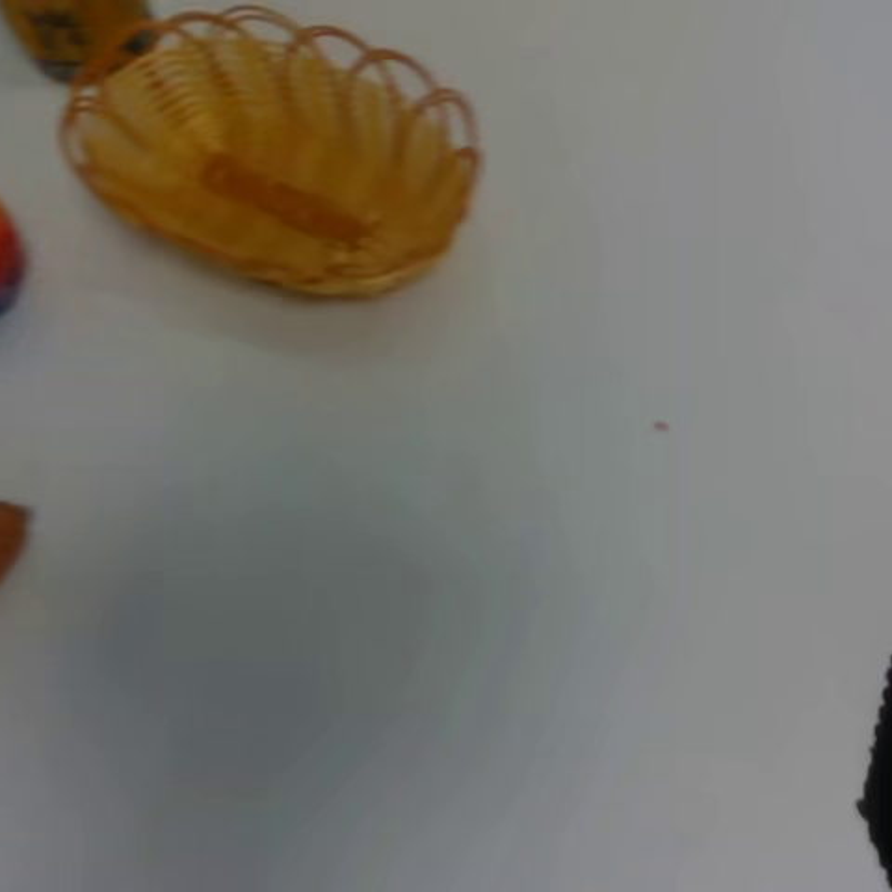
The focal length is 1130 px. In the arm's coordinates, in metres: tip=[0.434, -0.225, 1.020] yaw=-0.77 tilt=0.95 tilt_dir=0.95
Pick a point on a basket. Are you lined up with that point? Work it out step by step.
Basket: at (329, 147)
Where the gripper would land, going straight down: below the image
Gap right in the image ≈ -0.069 m
Gap up in the image ≈ 0.314 m
Image right, in the arm's axes = (cos(yaw), sin(yaw)) = (cos(-0.77), sin(-0.77)) = (0.718, -0.696)
Image up, in the arm's axes = (-sin(yaw), cos(yaw)) = (0.696, 0.718)
Move = gap right × image right + gap up × image up = -0.069 × (0.718, -0.696) + 0.314 × (0.696, 0.718) = (0.169, 0.273) m
New position = tip + move = (0.434, -0.225) + (0.169, 0.273) = (0.603, 0.048) m
Distance to move = √(0.169² + 0.273²) = 0.321 m
Lined up (within 0.02 m)? 0.321 ≥ 0.02, so no
